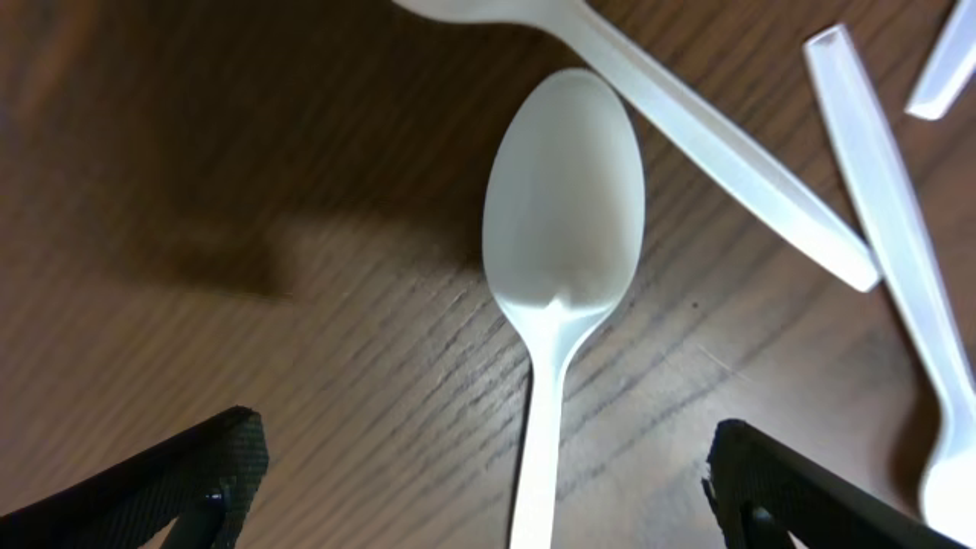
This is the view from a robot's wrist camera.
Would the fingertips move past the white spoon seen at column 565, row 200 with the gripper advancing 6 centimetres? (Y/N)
Y

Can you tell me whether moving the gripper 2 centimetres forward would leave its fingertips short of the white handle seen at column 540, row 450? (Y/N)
Y

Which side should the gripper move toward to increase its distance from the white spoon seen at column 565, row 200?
left

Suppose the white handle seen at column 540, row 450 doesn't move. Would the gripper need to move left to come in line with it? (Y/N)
N

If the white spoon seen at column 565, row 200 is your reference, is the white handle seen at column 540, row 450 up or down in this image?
down

